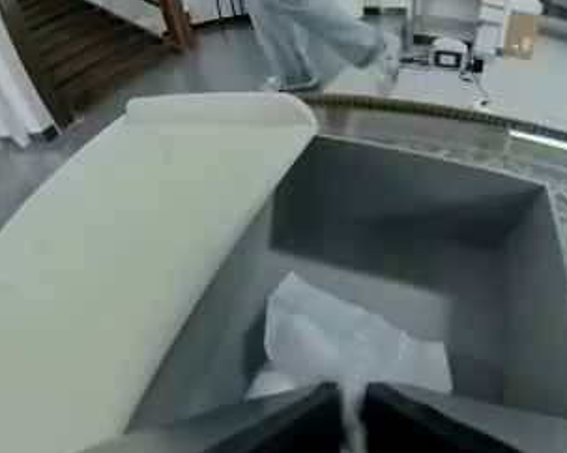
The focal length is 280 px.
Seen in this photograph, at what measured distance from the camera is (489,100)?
1.479m

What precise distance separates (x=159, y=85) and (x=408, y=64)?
1.805 m

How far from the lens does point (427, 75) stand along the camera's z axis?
1791 millimetres

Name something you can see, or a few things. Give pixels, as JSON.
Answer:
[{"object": "crumpled clear plastic bag", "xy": [348, 339]}]

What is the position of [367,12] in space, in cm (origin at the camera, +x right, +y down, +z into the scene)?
(69.4, -207.6, 229.7)

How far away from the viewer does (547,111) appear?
133.7cm

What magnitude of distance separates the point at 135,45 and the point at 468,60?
108.01 inches

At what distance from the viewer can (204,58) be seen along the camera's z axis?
76.16 inches

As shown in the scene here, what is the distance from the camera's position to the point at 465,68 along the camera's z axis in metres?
1.779

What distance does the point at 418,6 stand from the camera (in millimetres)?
2004

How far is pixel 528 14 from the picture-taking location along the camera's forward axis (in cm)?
167.8

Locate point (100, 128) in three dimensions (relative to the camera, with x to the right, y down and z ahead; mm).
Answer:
(-1036, -549, 1491)

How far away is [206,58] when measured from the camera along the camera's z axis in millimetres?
1915
